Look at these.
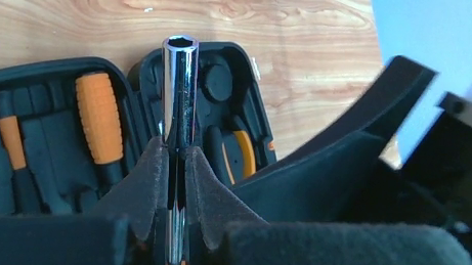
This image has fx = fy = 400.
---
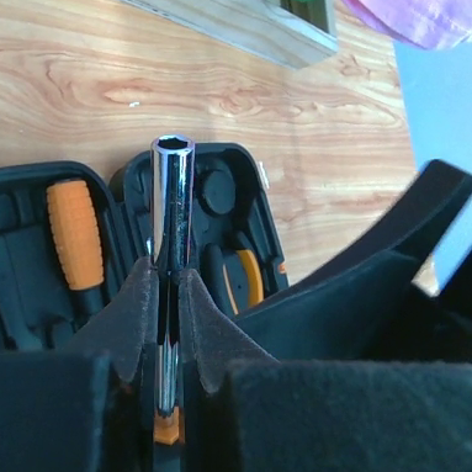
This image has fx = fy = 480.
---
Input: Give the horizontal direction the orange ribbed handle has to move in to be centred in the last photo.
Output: right
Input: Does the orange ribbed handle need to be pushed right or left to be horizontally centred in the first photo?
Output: right
